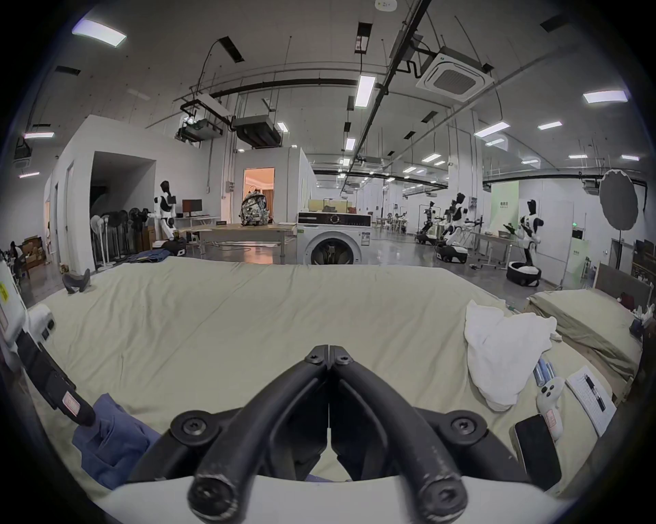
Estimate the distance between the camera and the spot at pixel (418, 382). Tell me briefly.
About 28 centimeters.
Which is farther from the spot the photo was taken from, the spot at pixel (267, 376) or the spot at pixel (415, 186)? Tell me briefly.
The spot at pixel (415, 186) is the farther one.
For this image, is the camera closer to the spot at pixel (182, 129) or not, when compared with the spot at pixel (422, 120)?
yes
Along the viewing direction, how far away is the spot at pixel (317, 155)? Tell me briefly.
Somewhere near 750 centimeters.
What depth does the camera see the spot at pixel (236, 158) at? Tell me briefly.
564 centimeters.
